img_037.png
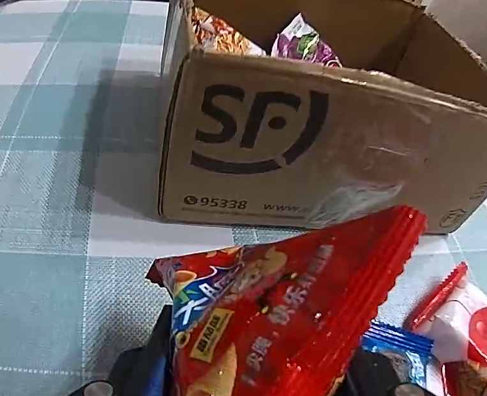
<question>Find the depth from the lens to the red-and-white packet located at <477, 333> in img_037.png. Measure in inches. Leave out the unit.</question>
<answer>7.9</answer>
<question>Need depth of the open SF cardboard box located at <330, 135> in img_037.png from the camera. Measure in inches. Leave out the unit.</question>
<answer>7.5</answer>
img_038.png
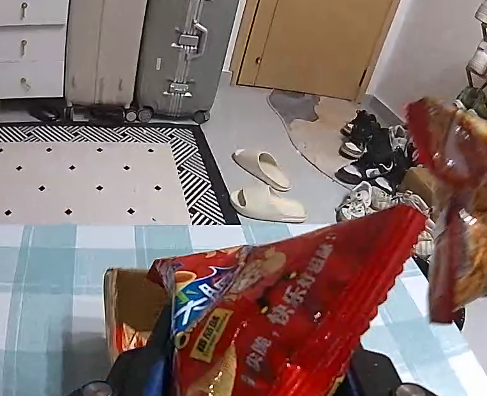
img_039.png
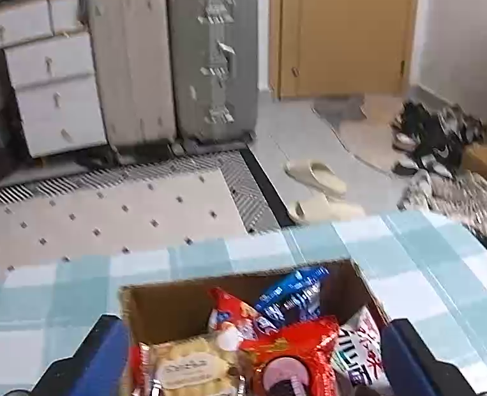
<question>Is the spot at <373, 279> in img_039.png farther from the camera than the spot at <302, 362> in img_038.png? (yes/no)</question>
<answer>Yes.</answer>
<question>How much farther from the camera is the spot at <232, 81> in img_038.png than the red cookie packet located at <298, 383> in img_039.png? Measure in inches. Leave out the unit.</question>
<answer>87.4</answer>
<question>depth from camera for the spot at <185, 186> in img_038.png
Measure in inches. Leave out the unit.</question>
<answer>60.0</answer>
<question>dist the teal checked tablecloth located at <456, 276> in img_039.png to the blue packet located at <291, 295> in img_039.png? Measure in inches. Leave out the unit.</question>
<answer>12.9</answer>
